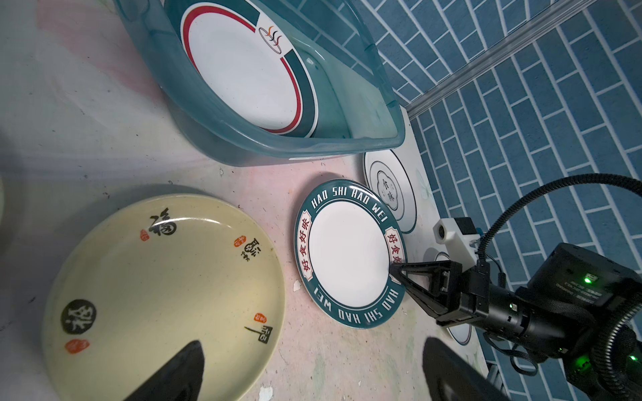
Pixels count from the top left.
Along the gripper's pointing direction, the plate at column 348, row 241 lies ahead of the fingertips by 20.5 cm.
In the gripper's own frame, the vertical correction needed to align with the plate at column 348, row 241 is 8.7 cm down.
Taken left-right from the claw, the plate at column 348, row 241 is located 4.9 cm to the right.
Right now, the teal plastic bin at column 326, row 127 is 33.6 cm from the gripper tips.
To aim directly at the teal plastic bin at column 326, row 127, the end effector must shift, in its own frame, up.
